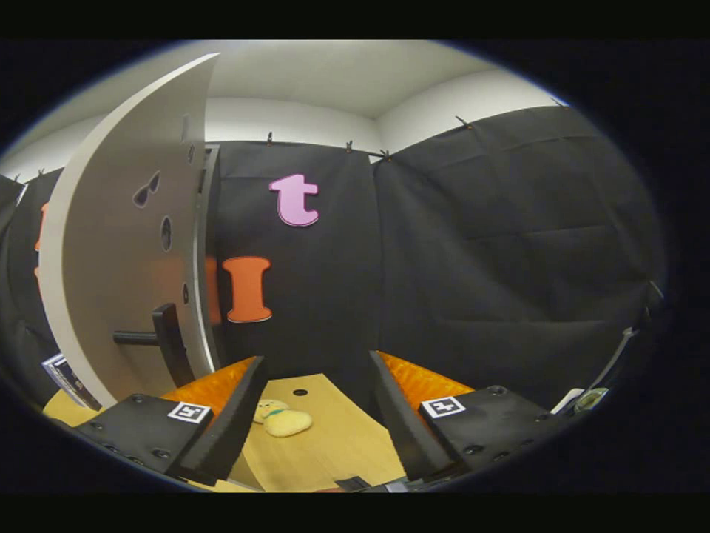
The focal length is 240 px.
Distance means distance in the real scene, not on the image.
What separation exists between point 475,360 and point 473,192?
74.7 cm

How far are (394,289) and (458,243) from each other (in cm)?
38.0

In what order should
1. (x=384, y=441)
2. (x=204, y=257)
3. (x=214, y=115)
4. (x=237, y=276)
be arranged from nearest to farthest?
(x=204, y=257) → (x=384, y=441) → (x=237, y=276) → (x=214, y=115)

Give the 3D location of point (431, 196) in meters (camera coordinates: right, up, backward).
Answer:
(0.357, 0.361, -1.028)

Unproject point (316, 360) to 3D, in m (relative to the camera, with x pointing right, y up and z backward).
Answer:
(-0.157, -0.481, -0.993)

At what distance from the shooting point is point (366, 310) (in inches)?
43.09

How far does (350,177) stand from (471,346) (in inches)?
40.18

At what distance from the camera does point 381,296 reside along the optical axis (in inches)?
44.72

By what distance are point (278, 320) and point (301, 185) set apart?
674 millimetres

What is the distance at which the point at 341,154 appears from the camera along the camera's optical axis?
1.131m

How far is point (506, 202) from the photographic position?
2.451ft

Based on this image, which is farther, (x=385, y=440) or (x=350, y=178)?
(x=350, y=178)

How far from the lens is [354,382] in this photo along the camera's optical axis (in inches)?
41.77

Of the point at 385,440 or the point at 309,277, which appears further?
the point at 309,277

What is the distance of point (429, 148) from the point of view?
1016 millimetres

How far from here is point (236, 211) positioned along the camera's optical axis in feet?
2.818

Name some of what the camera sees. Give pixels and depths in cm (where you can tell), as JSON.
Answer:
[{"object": "white cabinet", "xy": [194, 247], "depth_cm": 37.7}, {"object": "small yellow plush toy", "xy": [282, 420]}, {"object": "wooden table", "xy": [339, 445], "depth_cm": 54.3}, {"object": "dark bar handle", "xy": [161, 337]}]

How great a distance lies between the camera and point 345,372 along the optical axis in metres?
1.045
